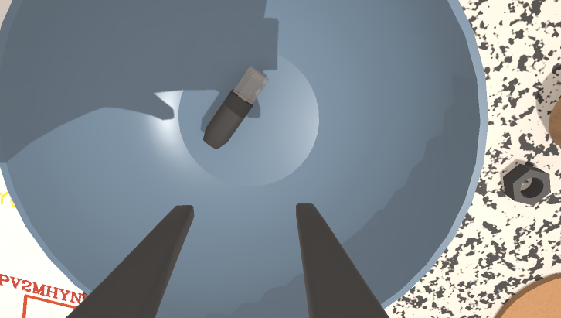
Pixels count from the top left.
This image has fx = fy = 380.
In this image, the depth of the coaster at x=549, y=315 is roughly 0.250 metres.
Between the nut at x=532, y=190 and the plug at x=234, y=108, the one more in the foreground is the plug.
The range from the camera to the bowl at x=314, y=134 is 0.212 metres.
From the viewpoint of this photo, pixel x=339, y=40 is 0.187 metres away.
